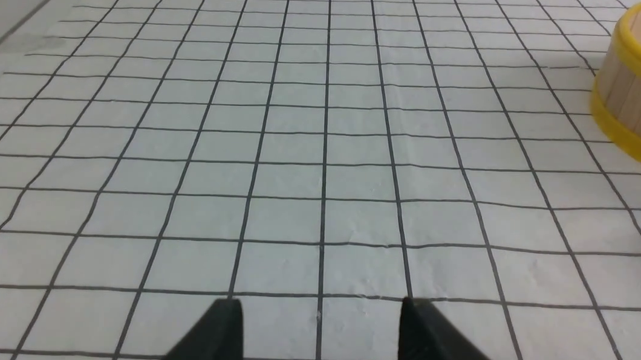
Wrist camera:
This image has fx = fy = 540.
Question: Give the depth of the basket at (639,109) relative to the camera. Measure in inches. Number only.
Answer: 15.1

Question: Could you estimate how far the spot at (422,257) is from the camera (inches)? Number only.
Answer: 11.8

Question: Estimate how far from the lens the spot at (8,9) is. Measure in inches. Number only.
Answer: 22.5

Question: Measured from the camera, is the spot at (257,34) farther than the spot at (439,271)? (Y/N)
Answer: Y

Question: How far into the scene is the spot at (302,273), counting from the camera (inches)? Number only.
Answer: 11.2

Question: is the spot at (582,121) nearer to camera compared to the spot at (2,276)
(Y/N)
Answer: N

